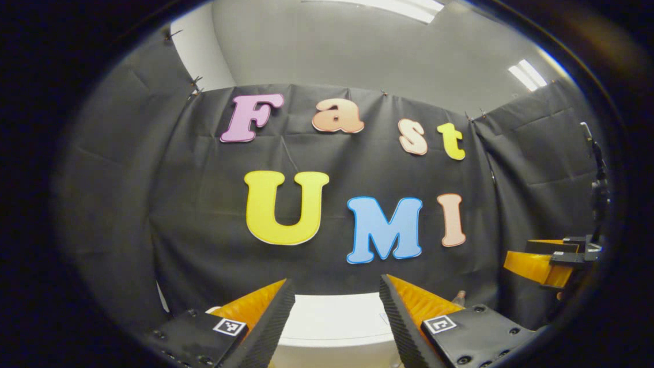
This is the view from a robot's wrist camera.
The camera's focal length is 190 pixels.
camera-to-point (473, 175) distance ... 86.1 cm
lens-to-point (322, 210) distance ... 71.6 cm
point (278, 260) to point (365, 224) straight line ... 38.3 cm
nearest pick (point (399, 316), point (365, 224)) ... point (399, 316)
